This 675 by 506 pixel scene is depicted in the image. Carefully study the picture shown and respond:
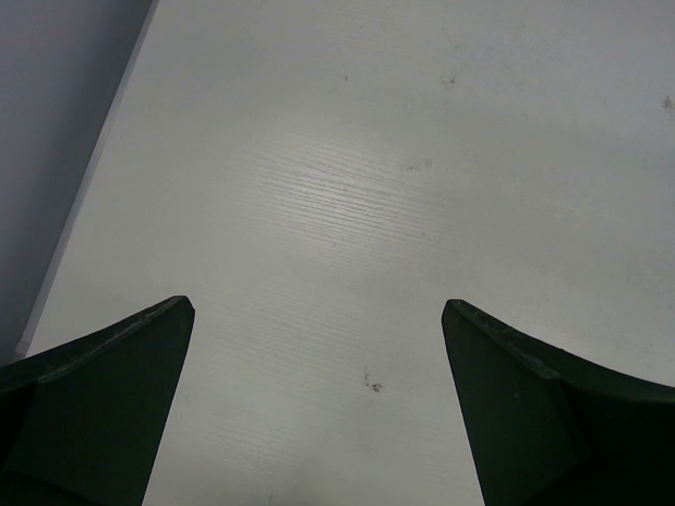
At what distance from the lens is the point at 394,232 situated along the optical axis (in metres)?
0.354

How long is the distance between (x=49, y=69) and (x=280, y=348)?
0.307 meters

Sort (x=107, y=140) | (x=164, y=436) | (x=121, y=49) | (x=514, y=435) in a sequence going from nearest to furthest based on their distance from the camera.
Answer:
1. (x=514, y=435)
2. (x=164, y=436)
3. (x=107, y=140)
4. (x=121, y=49)

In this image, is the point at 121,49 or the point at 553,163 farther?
the point at 121,49

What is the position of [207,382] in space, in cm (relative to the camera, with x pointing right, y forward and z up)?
(-10.3, 33.5, -10.3)

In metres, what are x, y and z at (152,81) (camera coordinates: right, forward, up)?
(-0.167, 0.381, 0.155)

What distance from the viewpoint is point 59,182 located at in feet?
1.259

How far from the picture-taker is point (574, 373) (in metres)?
0.081

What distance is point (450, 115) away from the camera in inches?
14.64

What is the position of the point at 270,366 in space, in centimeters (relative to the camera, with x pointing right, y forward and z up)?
(-5.3, 33.6, -9.1)

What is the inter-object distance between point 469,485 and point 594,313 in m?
0.168

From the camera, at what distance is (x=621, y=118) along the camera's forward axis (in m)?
0.370

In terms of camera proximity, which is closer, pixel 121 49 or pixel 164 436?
pixel 164 436

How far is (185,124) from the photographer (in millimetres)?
373

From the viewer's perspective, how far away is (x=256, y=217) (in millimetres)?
358

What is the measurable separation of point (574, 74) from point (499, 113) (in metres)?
0.078

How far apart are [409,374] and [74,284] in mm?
285

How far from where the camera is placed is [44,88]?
14.06 inches

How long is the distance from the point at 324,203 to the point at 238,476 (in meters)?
0.226

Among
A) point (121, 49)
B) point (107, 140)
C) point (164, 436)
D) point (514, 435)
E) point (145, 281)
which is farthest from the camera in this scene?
point (121, 49)

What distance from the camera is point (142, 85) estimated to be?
38.0 centimetres
